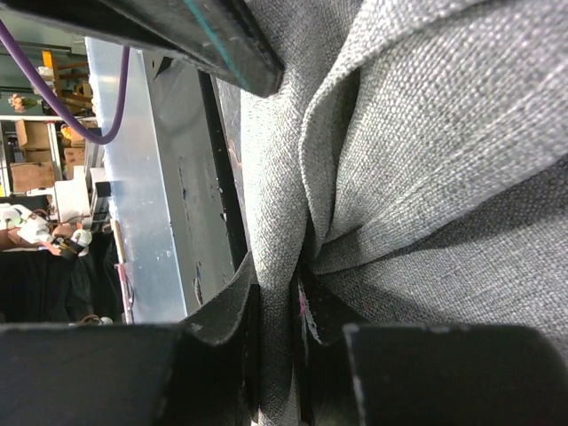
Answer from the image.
* **distance from camera to the spot at (x=474, y=173) (centimeters):** 7
* **distance from camera to the spot at (x=517, y=106) (centimeters):** 6
* **distance from camera to the spot at (x=535, y=309) (centimeters):** 8
* **distance from camera to the spot at (x=172, y=302) (centimeters):** 35
